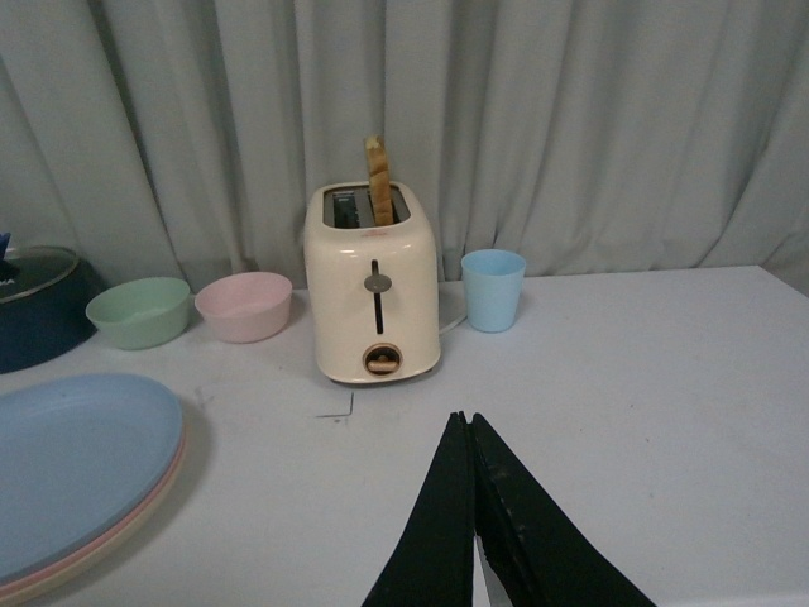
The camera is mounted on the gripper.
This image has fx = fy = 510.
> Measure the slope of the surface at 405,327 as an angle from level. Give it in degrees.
85
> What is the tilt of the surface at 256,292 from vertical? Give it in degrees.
35
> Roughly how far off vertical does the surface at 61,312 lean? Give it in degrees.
3
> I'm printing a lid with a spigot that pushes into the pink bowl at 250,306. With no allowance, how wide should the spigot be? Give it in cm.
11.2
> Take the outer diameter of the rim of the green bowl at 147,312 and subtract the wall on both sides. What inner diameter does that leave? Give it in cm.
10.9
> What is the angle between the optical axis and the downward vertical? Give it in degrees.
61
